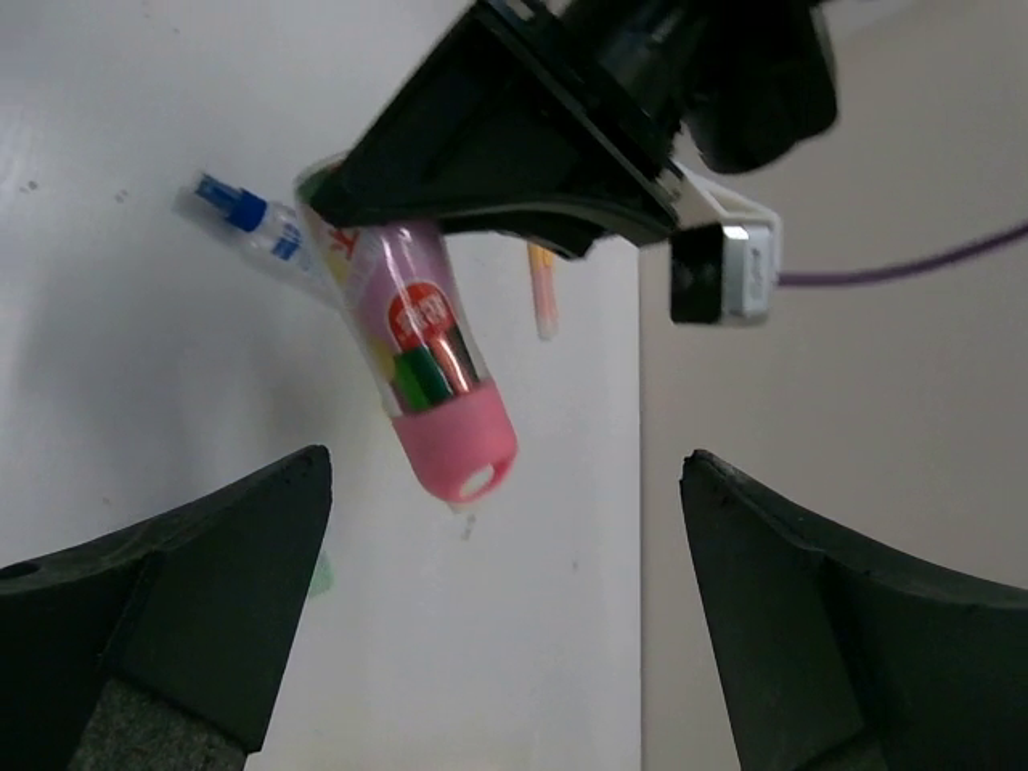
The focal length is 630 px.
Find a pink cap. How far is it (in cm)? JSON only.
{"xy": [461, 442], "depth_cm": 21.6}
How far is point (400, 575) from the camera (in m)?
0.46
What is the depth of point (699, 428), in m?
0.77
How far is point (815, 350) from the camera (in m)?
0.71
